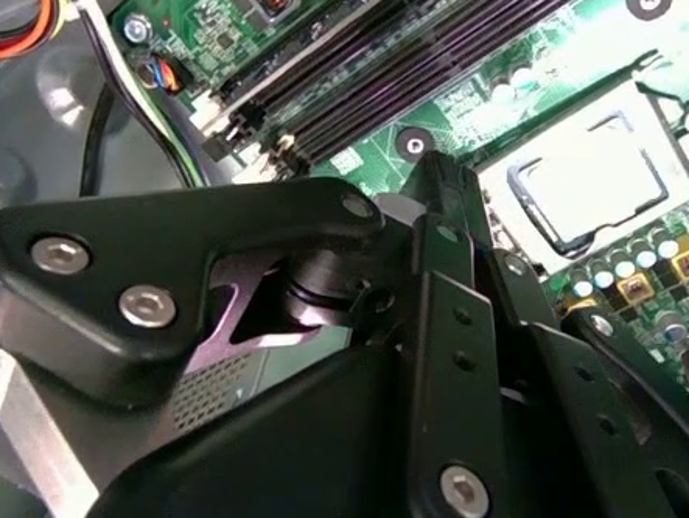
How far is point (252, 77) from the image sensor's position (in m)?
0.17

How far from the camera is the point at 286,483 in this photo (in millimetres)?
65

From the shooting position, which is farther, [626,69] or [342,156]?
[342,156]

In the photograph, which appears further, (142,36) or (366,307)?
(142,36)

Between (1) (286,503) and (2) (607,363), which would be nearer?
(1) (286,503)

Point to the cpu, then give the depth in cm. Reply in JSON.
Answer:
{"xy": [591, 179], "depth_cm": 17.9}

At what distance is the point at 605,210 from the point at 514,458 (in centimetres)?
12.6

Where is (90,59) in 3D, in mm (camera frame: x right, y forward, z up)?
(-79, 196, 63)

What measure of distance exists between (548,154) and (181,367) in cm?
13.7

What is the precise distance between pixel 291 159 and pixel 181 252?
0.337ft

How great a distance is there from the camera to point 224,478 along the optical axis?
0.207 ft

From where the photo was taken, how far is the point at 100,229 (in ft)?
0.27

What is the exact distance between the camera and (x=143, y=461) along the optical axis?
0.06m

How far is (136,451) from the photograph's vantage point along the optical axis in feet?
0.24

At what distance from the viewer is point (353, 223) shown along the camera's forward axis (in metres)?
0.11

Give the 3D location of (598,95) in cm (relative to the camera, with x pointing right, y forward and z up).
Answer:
(7.2, 16.7, 4.6)

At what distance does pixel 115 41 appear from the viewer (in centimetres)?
17.3

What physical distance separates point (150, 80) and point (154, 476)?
14.6 cm
